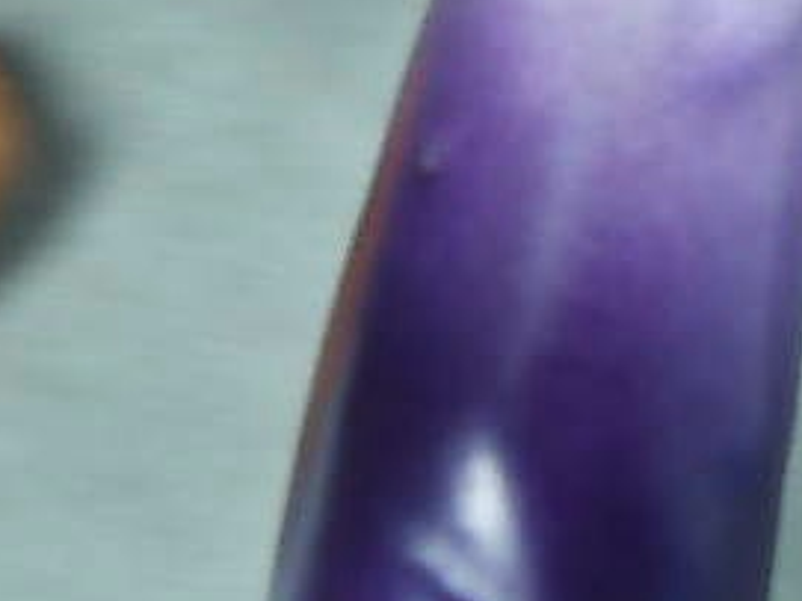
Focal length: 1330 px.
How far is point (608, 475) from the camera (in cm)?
8.0
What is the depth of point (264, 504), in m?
0.305
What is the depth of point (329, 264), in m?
0.314
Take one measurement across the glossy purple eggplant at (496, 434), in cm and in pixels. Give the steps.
True size ≈ 3.2 cm
Edges: (308, 408), (783, 475)
Size in pixels = √((783 − 308)² + (475 − 408)²) = 480 px
